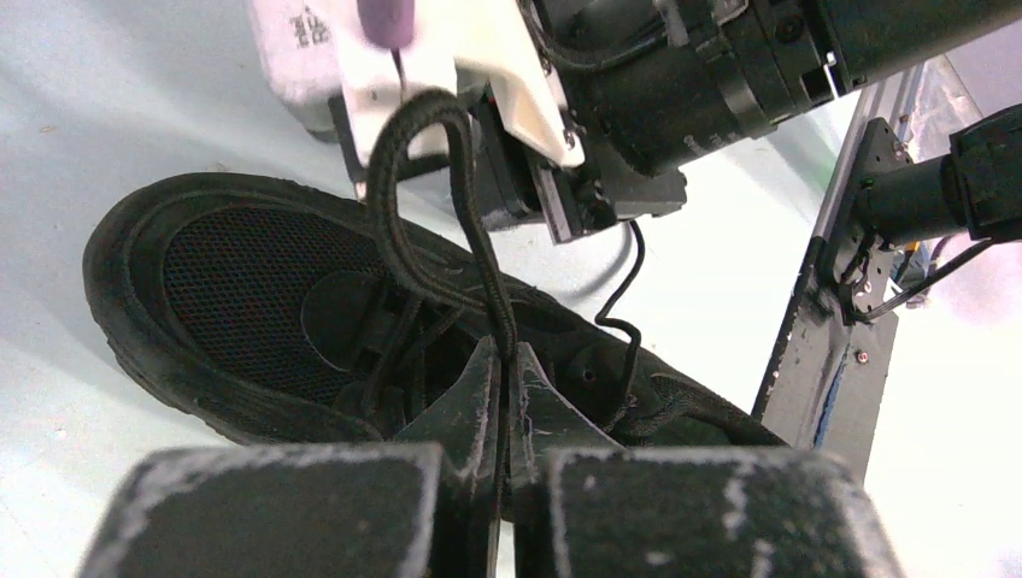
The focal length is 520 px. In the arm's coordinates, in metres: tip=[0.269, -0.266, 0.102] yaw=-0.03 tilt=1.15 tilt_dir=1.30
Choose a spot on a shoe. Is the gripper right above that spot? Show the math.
Shoe: pixel (268, 330)
Spot straight below the gripper: (407, 368)
Offset right in the image ~ -0.061 m
Offset up in the image ~ 0.006 m
Image right, in the arm's axes = (cos(yaw), sin(yaw)) = (cos(-0.03), sin(-0.03)) = (1.000, -0.030)
Image up, in the arm's axes = (-sin(yaw), cos(yaw)) = (0.030, 1.000)
Move = offset right * image right + offset up * image up = -0.061 * (1.000, -0.030) + 0.006 * (0.030, 1.000) = (-0.061, 0.008) m
New position = tip + move = (0.269, -0.266) + (-0.061, 0.008) = (0.208, -0.258) m
Distance to move = sqrt((-0.061)**2 + 0.008**2) = 0.062 m
Lined up (within 0.02 m)? 0.062 >= 0.02, so no
